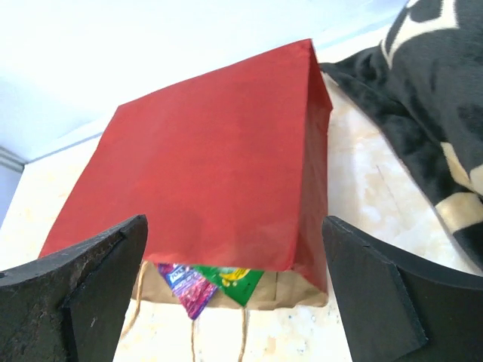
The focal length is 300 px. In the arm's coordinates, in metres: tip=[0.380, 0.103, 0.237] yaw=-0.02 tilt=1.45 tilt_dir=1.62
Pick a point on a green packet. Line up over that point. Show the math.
Green packet: at (237, 282)
Where the gripper would land: (287, 266)
Offset right in the image ≈ -0.076 m
Offset up in the image ≈ 0.012 m (as if seen from straight overhead; perspective puts the point's pixel below the landing spot)
Image right, in the arm's axes = (cos(yaw), sin(yaw)) = (cos(-0.02), sin(-0.02)) = (1.000, -0.020)
Image up, in the arm's axes = (-sin(yaw), cos(yaw)) = (0.020, 1.000)
Move = offset right · image right + offset up · image up = -0.076 · (1.000, -0.020) + 0.012 · (0.020, 1.000) = (-0.076, 0.014) m
Target = tip + move = (0.380, 0.103) + (-0.076, 0.014) = (0.304, 0.117) m
Length of the move = √((-0.076)² + 0.014²) = 0.077 m
Already lined up (within 0.02 m)? 0.077 ≥ 0.02, so no
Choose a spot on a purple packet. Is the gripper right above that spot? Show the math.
Purple packet: at (192, 288)
Where the gripper would land: (287, 266)
Offset right in the image ≈ -0.153 m
Offset up in the image ≈ 0.020 m (as if seen from straight overhead; perspective puts the point's pixel below the landing spot)
Image right, in the arm's axes = (cos(yaw), sin(yaw)) = (cos(-0.02), sin(-0.02)) = (1.000, -0.020)
Image up, in the arm's axes = (-sin(yaw), cos(yaw)) = (0.020, 1.000)
Move = offset right · image right + offset up · image up = -0.153 · (1.000, -0.020) + 0.020 · (0.020, 1.000) = (-0.153, 0.023) m
Target = tip + move = (0.380, 0.103) + (-0.153, 0.023) = (0.227, 0.126) m
Length of the move = √((-0.153)² + 0.023²) = 0.155 m
Lined up (within 0.02 m)? 0.155 ≥ 0.02, so no
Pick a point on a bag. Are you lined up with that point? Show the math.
Bag: at (216, 154)
Where the gripper would land: (287, 266)
Offset right in the image ≈ -0.062 m
Offset up in the image ≈ 0.120 m
Image right, in the arm's axes = (cos(yaw), sin(yaw)) = (cos(-0.02), sin(-0.02)) = (1.000, -0.020)
Image up, in the arm's axes = (-sin(yaw), cos(yaw)) = (0.020, 1.000)
Move = offset right · image right + offset up · image up = -0.062 · (1.000, -0.020) + 0.120 · (0.020, 1.000) = (-0.060, 0.121) m
Target = tip + move = (0.380, 0.103) + (-0.060, 0.121) = (0.320, 0.224) m
Length of the move = √((-0.060)² + 0.121²) = 0.135 m
Lined up (within 0.02 m)? 0.135 ≥ 0.02, so no
